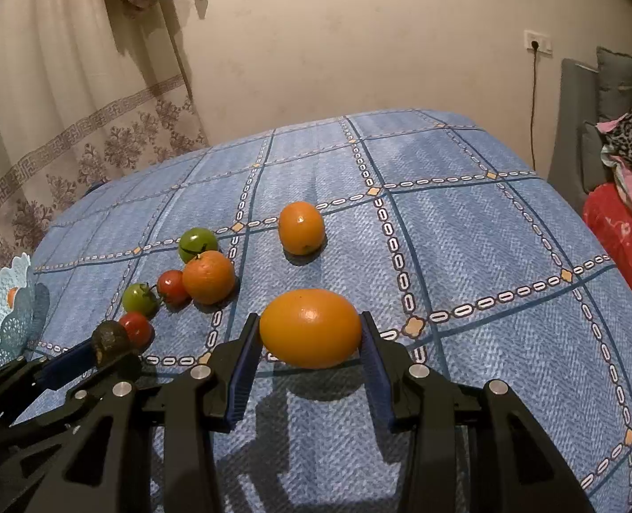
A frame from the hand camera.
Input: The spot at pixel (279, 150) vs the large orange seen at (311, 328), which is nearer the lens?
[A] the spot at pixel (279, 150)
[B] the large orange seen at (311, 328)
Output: B
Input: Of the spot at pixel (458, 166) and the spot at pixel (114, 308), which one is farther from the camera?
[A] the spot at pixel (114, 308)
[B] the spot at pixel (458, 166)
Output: B
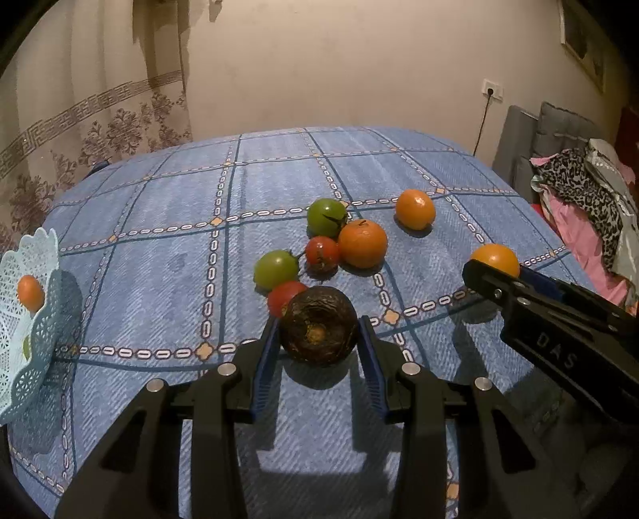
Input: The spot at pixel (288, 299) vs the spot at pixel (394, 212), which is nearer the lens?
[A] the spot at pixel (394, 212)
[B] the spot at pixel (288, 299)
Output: B
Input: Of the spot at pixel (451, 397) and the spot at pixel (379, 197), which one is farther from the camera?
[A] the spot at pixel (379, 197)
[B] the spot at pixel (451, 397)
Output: A
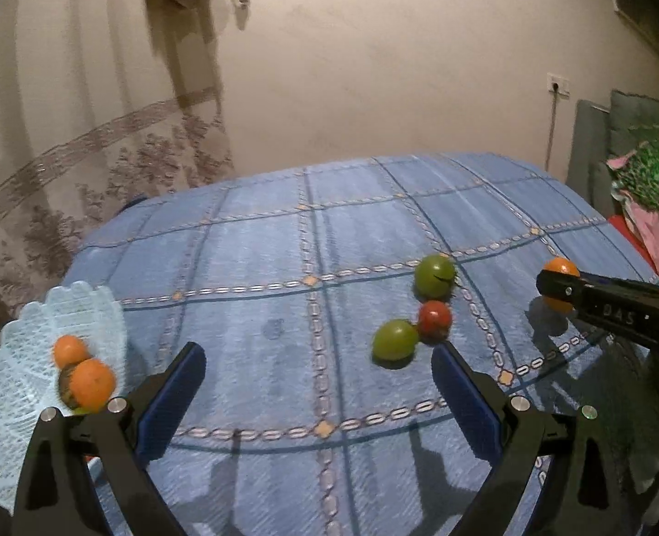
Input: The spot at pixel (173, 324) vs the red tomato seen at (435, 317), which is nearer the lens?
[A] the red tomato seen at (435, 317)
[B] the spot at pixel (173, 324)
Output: A
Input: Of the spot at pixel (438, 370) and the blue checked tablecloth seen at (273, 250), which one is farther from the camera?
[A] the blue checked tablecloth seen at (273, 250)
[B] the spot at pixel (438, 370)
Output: A
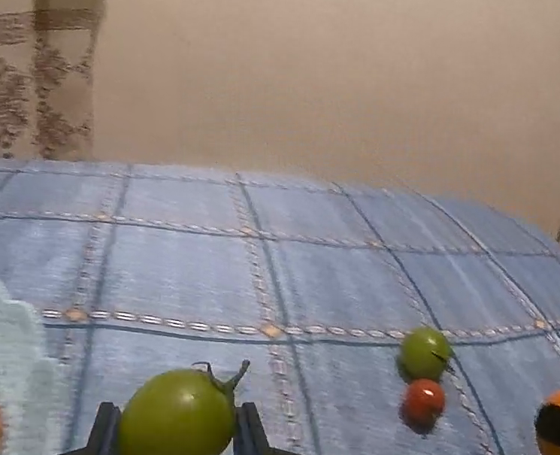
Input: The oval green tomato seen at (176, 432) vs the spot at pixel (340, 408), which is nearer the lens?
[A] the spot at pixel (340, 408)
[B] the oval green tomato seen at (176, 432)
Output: B
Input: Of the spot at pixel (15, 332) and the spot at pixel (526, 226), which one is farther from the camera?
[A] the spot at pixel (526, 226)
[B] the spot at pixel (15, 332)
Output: A
